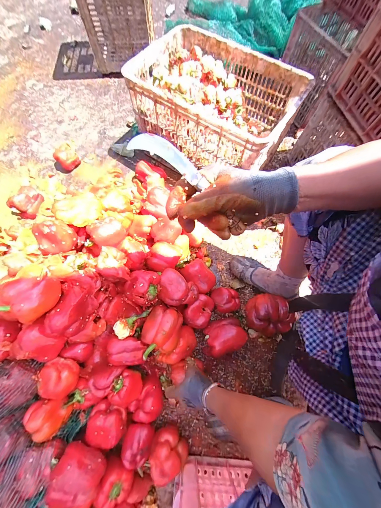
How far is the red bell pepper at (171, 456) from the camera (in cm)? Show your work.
Opposite edges: (174, 425), (157, 487)
Real size ≈ 15.9 cm
Apparent size = sqrt((174 - 157)^2 + (487 - 425)^2) = 64 px
Focal length ≈ 200 px
Depth = focal length * real size / apparent size = 200 * 15.9 / 64 = 49.7 cm
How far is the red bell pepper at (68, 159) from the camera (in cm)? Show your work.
Opposite edges: (58, 147), (76, 168)
Real size ≈ 11.4 cm
Apparent size = sqrt((76 - 58)^2 + (168 - 147)^2) = 28 px
Depth = focal length * real size / apparent size = 200 * 11.4 / 28 = 81.4 cm
